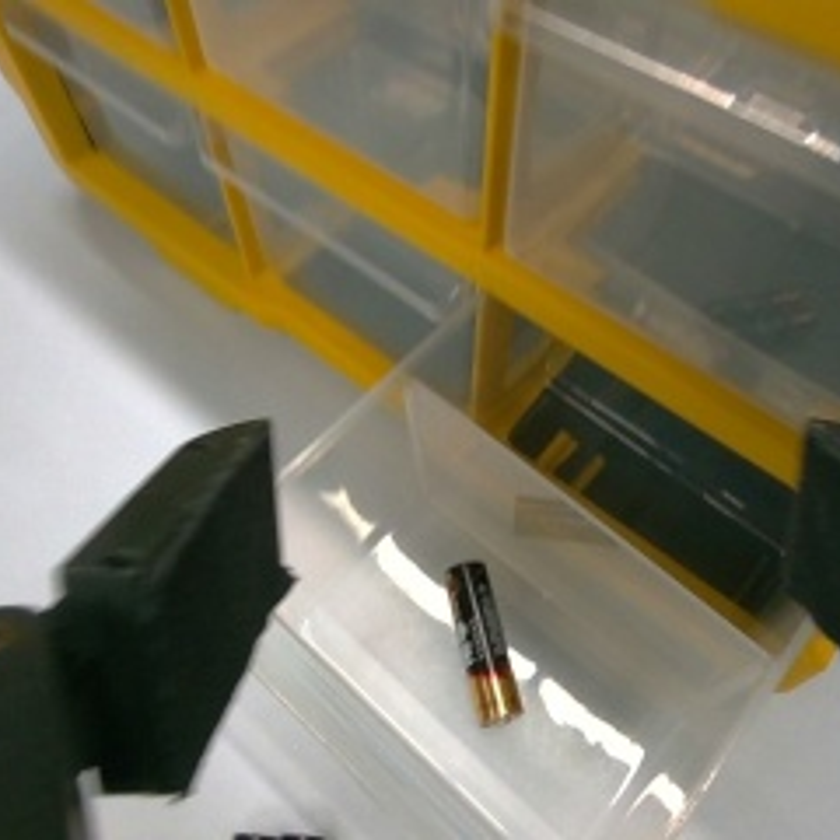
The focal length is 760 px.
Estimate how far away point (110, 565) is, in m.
0.065
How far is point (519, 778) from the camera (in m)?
0.244
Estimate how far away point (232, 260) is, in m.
0.329
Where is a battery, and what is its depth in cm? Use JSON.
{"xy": [470, 586], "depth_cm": 26.5}
